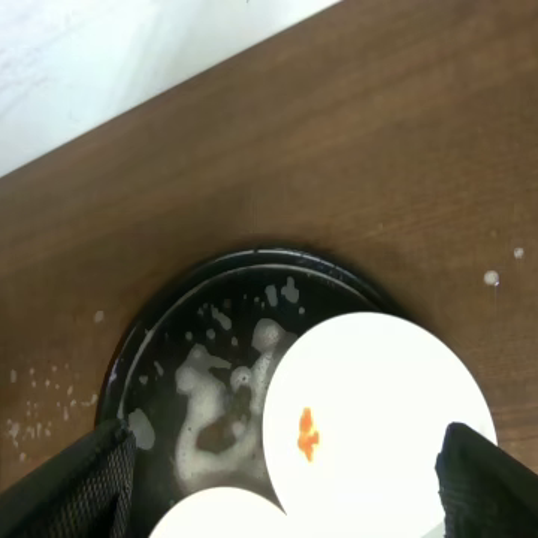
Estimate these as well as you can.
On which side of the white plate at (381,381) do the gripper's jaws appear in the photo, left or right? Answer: left
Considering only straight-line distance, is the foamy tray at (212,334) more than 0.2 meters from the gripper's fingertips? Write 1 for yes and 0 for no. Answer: 1
